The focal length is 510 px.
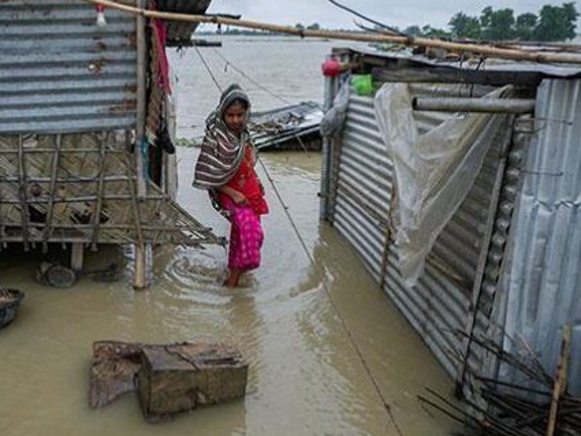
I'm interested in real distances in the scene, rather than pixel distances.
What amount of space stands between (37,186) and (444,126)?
4.33 meters

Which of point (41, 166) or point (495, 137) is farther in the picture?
point (41, 166)

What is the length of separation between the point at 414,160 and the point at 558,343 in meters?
1.79

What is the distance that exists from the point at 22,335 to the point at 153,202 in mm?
1998

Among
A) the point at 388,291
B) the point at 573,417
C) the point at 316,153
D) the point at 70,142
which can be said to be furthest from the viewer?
the point at 316,153

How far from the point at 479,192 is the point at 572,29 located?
41228mm

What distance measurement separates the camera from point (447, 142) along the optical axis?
4405mm

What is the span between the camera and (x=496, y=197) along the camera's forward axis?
4.13 meters

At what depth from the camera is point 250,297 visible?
6.31 m

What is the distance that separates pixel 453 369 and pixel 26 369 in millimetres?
3880

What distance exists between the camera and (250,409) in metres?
4.33

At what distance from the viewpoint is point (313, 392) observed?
183 inches

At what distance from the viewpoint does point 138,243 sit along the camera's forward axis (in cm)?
591

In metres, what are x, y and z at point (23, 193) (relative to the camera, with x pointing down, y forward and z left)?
(-0.28, 5.43, 3.07)

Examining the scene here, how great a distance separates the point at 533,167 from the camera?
12.3 feet

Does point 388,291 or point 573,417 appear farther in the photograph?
point 388,291

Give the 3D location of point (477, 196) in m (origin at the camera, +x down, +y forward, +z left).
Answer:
(-0.19, 4.52, -1.54)

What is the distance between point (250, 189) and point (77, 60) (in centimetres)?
249

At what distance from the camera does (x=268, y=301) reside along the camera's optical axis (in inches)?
246

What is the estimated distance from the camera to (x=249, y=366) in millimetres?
4921

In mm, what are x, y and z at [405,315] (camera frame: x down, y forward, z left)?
(1073, 5972, -1243)

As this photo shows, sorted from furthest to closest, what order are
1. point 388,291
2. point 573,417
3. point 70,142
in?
point 388,291 → point 70,142 → point 573,417

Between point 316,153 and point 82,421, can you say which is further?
point 316,153
